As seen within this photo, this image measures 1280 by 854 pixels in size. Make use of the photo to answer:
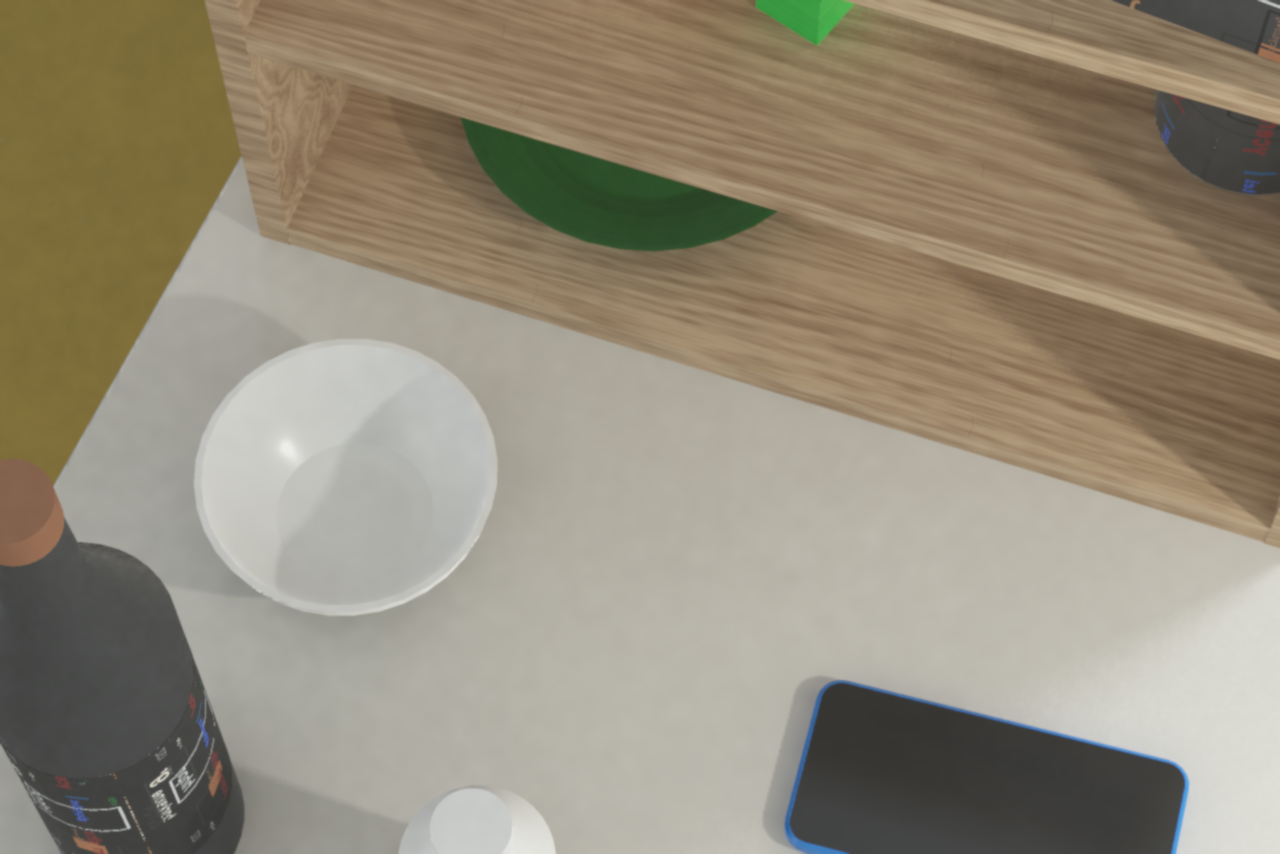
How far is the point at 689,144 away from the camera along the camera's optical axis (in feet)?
3.90

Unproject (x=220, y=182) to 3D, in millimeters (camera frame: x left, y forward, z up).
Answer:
(295, 2159, 172)

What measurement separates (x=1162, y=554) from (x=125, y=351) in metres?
0.99

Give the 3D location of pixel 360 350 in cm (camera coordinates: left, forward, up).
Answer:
(11.8, 129.2, 3.2)

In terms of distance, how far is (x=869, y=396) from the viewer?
4.301ft

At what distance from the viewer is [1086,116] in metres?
1.19

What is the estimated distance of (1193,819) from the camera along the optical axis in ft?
4.07

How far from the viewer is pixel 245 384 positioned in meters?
1.28

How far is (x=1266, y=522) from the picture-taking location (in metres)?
1.28

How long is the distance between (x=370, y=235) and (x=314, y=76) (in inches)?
2.95

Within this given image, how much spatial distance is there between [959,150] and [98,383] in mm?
1029

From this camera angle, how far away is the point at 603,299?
1333mm

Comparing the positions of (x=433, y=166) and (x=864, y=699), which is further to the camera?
(x=433, y=166)

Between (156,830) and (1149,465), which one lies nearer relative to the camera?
(156,830)

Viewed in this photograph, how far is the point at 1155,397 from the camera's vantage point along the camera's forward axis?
1.31 m

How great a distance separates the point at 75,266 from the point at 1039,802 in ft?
3.55
